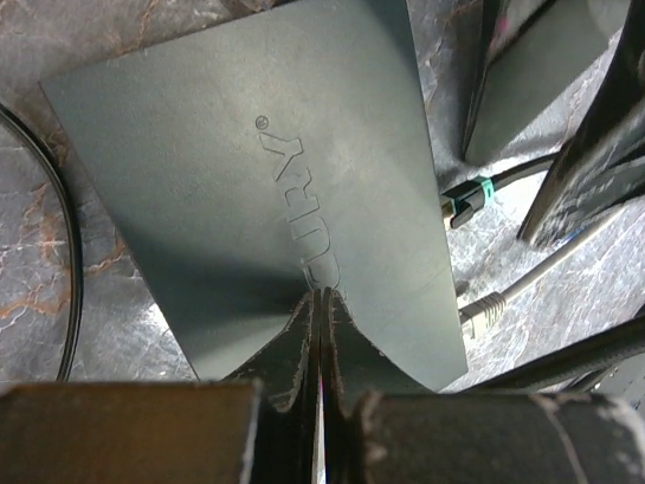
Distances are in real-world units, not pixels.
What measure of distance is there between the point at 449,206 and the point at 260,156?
82 millimetres

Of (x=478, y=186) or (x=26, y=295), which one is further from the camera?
(x=478, y=186)

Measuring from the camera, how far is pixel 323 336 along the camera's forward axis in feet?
0.352

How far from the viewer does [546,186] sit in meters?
0.146

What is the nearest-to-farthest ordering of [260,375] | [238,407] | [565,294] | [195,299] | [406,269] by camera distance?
[238,407] < [260,375] < [195,299] < [406,269] < [565,294]

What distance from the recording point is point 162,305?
13.2 cm

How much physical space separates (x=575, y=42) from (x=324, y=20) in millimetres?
96

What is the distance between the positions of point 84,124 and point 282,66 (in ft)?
0.168

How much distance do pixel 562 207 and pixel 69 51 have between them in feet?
0.495

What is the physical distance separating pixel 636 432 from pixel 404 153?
0.415ft

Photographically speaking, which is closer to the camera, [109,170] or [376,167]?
[109,170]

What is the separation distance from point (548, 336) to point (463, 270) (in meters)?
0.095

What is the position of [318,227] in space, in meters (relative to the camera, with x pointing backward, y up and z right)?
(-0.145, 0.004, -0.001)

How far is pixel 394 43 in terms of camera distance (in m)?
0.137

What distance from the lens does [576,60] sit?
0.549 ft

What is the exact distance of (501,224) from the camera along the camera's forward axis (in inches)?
8.69

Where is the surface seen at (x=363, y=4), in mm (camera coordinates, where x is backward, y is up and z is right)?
(-128, 66, 12)

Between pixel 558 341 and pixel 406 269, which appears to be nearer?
pixel 406 269

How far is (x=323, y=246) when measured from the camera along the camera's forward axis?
5.84 inches

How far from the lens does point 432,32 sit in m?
0.171

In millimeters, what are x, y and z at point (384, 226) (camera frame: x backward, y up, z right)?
(-156, 5, 21)

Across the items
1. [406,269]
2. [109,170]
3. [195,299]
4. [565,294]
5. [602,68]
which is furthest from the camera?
[565,294]

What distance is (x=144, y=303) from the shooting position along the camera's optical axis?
0.501 ft
